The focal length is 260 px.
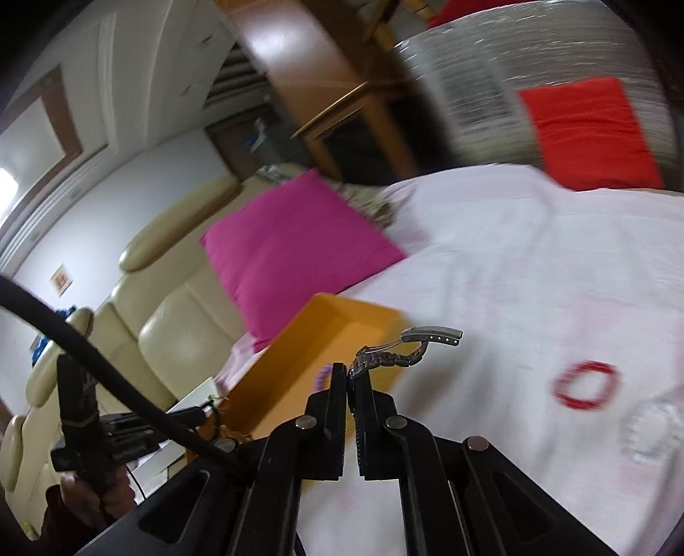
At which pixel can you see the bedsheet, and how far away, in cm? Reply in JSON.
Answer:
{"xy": [535, 278], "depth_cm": 29.6}

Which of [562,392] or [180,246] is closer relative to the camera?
[562,392]

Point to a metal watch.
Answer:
(398, 357)

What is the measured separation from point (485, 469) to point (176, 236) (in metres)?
0.919

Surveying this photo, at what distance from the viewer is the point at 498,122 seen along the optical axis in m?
0.667

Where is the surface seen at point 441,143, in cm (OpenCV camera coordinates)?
(38.8, -64.9, 88.4)

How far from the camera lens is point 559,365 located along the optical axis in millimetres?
194

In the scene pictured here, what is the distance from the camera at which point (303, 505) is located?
226 mm

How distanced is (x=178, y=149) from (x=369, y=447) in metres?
4.932

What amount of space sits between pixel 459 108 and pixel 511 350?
0.943 m

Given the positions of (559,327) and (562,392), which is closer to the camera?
(562,392)

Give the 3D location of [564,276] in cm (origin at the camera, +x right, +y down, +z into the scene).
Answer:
(29.4, -3.4, 26.4)

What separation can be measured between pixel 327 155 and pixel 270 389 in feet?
3.242

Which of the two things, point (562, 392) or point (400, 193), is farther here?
point (400, 193)

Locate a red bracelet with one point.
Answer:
(587, 385)

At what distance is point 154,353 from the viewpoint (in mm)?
580

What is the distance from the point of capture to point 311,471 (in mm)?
68

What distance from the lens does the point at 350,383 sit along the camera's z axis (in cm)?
11.4

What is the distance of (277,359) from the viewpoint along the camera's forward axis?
0.424 meters

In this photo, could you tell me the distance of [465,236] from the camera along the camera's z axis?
504 millimetres
